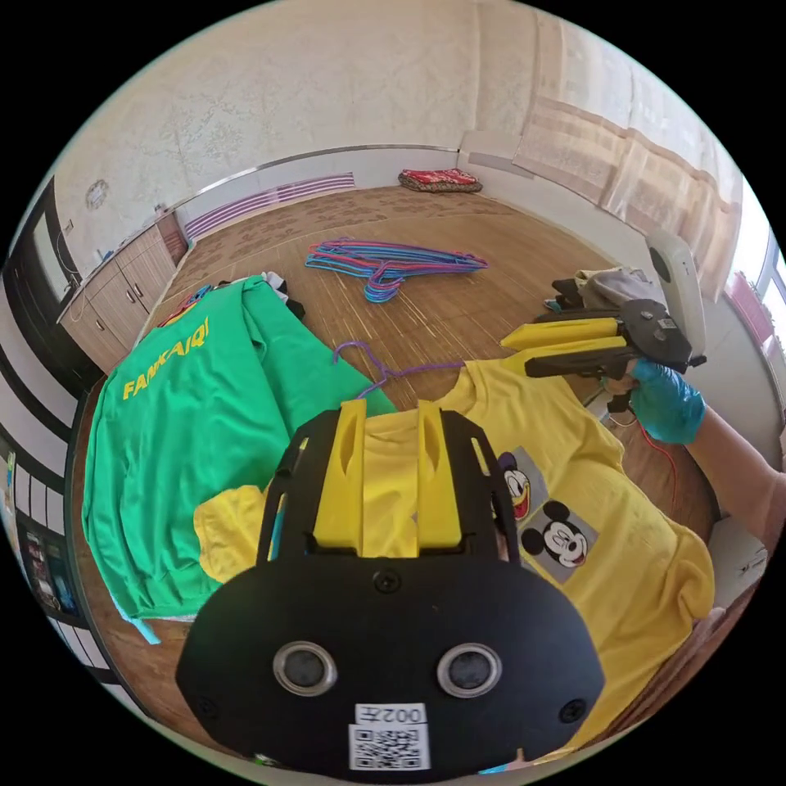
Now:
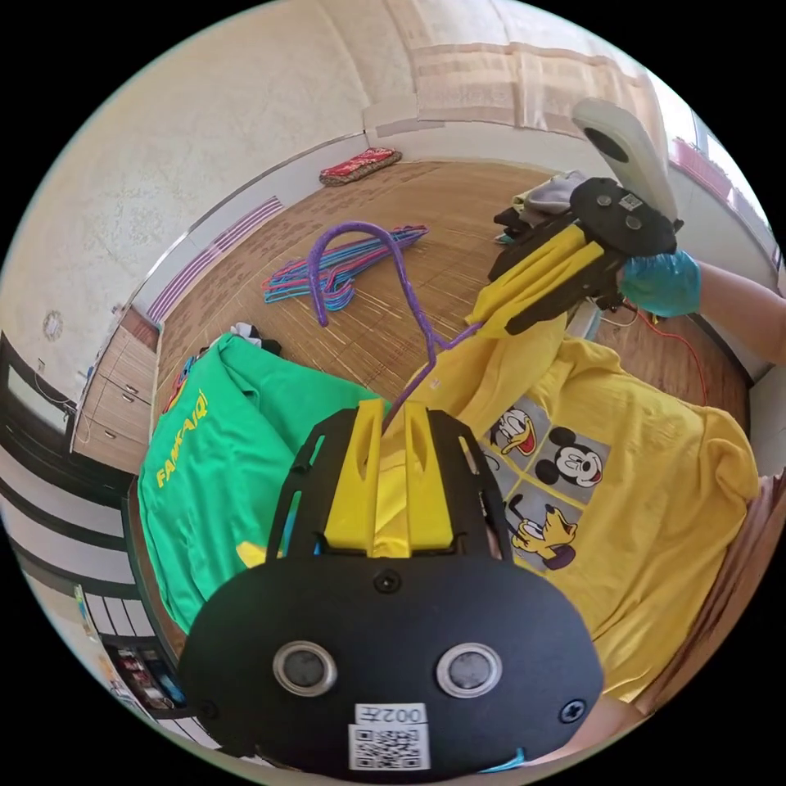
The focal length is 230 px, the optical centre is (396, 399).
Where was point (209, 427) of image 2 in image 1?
[198, 360]
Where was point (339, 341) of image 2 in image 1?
[366, 332]
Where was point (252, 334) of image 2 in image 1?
[281, 288]
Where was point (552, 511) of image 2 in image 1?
hidden
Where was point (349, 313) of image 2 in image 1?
[385, 311]
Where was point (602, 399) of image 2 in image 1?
[595, 484]
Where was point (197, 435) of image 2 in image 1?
[183, 364]
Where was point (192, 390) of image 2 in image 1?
[197, 316]
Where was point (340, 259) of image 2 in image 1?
[395, 257]
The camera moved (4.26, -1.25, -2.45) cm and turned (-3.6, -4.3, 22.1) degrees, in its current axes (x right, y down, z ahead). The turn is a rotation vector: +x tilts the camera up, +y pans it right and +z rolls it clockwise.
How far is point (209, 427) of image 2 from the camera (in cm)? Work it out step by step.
In image 1: (198, 360)
Lens distortion: too large to triangulate
Estimated depth ≈ 41.2 cm
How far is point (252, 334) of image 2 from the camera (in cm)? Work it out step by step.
In image 1: (281, 288)
Lens distortion: too large to triangulate
Estimated depth ≈ 54.1 cm
